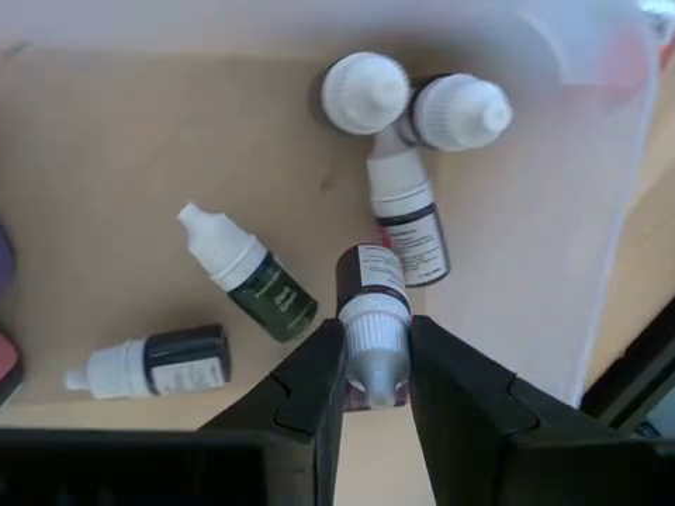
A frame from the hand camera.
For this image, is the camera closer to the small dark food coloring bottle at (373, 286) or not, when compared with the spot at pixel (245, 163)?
yes
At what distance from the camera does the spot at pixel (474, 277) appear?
Its depth is about 16.4 centimetres.
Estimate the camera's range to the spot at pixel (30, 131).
12.0 centimetres.
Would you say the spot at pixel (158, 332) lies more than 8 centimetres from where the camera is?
yes
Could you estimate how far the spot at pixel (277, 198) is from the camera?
14.0 centimetres from the camera.
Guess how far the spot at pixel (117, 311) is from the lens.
That's 14.0 centimetres.
